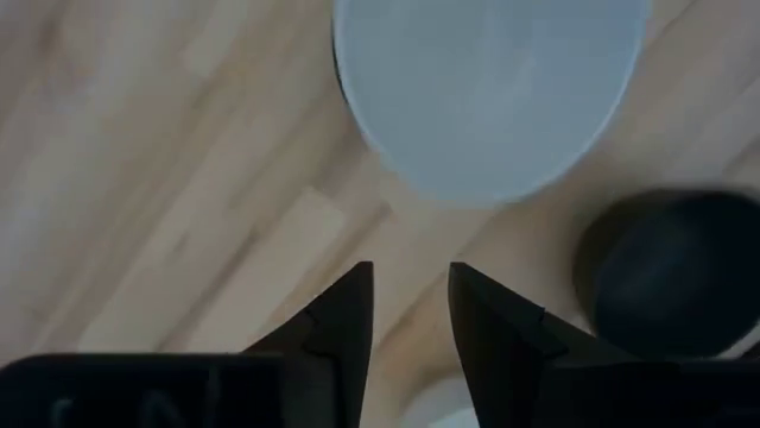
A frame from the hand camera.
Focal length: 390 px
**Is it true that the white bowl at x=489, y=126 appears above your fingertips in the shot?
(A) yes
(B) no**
A

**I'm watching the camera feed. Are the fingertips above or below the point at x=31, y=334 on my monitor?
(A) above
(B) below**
A

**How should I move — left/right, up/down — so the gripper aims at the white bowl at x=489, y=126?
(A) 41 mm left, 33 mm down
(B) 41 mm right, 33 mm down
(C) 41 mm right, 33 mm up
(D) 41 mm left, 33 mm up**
C

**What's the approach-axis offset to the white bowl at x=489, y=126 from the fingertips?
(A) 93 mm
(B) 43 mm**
A

